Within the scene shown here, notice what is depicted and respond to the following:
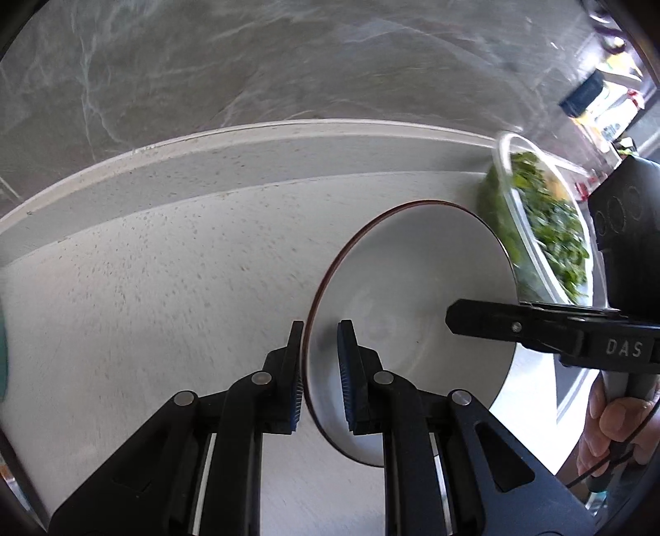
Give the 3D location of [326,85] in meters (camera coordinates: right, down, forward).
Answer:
(0.004, -0.158, 0.176)

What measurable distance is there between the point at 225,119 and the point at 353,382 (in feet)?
0.732

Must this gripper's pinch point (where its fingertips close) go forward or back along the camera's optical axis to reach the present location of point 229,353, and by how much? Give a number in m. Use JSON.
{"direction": "forward", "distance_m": 0.043}

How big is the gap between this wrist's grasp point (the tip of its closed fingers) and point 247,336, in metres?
0.077

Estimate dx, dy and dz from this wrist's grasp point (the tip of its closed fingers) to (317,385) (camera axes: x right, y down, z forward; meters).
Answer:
(-0.002, 0.010, -0.039)

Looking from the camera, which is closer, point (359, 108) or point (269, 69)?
point (269, 69)

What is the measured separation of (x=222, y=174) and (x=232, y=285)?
102 mm

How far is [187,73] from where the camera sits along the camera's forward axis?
0.401 feet

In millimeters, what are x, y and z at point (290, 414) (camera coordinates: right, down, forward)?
(-9, 41, 64)

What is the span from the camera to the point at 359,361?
0.269 ft

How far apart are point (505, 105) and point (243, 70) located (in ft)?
0.977

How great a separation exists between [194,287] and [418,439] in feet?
0.605

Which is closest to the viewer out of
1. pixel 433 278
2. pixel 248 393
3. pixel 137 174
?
pixel 248 393

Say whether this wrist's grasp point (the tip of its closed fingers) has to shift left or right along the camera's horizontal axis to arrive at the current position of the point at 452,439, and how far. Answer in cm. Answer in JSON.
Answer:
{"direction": "right", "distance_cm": 3.7}

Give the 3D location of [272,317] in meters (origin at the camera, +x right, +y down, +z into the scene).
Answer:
(-0.038, 0.036, 0.191)

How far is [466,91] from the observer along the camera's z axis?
185mm

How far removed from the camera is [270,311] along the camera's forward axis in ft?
0.630

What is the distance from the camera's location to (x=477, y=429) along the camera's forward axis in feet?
0.170

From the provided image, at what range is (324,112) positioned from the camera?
0.691 feet

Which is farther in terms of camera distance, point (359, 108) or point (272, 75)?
point (359, 108)

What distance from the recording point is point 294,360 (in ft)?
0.277

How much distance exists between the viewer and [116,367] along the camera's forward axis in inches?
5.68

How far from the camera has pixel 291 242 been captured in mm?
214

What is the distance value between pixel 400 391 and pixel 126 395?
204 millimetres

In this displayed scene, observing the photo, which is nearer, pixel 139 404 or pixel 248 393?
pixel 248 393

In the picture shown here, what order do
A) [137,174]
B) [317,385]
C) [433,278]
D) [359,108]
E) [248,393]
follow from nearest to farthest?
[248,393] → [317,385] → [433,278] → [137,174] → [359,108]

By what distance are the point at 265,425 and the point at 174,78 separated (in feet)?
0.702
